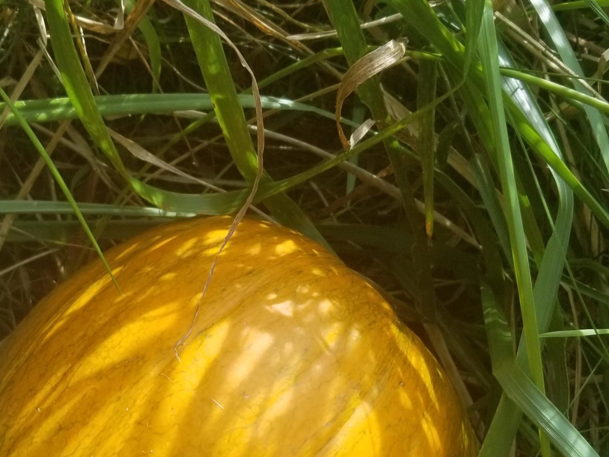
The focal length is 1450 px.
(1) How far back from the lens is the dead leaf at x=363, y=76?
Solution: 0.554 meters
